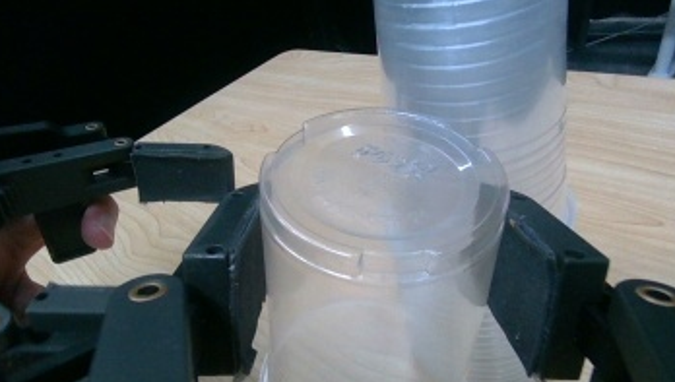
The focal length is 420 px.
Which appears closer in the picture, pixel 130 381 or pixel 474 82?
pixel 130 381

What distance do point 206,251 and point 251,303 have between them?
1.7 centimetres

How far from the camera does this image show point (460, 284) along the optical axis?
79 mm

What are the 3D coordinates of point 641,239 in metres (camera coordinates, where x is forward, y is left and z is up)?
(0.245, -0.176, -0.028)

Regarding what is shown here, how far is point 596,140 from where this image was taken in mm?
323

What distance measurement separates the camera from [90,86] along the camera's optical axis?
3.113 feet

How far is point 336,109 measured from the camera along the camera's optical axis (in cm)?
45.9

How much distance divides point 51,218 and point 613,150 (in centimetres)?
35.2

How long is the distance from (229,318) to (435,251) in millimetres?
38

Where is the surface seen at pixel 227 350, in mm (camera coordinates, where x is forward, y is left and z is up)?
(76, 20, -29)

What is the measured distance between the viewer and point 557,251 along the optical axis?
0.074 meters

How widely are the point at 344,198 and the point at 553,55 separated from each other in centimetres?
7.4

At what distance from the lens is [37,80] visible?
0.862m

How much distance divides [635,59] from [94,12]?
5.872 feet

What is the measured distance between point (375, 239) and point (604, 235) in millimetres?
236

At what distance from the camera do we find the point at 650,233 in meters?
0.247

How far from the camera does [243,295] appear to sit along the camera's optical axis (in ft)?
0.255

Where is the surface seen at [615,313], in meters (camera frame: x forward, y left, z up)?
(0.068, -0.045, -0.020)

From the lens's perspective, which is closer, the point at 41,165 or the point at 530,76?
the point at 530,76

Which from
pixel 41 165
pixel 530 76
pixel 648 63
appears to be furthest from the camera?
pixel 648 63

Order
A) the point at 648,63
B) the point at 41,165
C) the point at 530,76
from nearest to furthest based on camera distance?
1. the point at 530,76
2. the point at 41,165
3. the point at 648,63

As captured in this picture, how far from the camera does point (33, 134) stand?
0.162 meters

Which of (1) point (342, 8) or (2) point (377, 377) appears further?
(1) point (342, 8)
